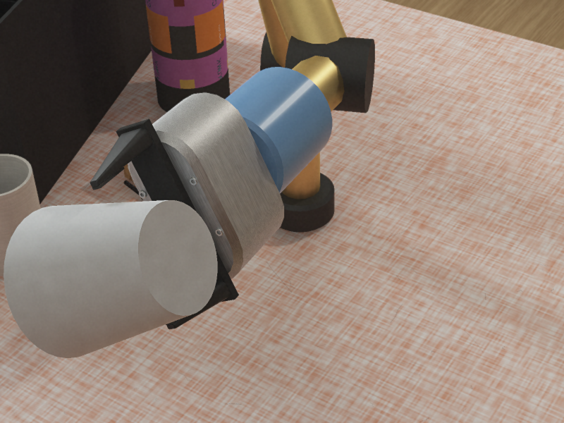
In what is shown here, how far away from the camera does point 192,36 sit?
123.0cm

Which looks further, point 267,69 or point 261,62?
point 261,62

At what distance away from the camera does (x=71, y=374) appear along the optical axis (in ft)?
3.236

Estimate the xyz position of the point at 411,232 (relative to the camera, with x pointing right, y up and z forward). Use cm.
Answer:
(13.2, -2.1, 112.4)

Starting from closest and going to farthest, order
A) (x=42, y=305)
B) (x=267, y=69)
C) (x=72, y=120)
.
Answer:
(x=42, y=305) < (x=267, y=69) < (x=72, y=120)

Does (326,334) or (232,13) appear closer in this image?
(326,334)

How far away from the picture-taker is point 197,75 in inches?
49.72

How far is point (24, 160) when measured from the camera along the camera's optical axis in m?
1.073

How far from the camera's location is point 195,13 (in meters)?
1.215

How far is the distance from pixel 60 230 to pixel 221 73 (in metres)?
0.728

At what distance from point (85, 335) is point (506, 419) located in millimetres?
469

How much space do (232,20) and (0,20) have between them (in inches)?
18.90

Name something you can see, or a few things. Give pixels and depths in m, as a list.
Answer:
- cup [106, 272]: 0.555 m

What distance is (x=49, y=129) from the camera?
1173 mm

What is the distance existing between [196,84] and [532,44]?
443 millimetres

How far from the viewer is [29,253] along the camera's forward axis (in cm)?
58.2

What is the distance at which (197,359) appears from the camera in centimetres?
99.6

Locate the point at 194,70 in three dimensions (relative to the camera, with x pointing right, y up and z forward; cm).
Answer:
(-10.0, 16.2, 125.8)
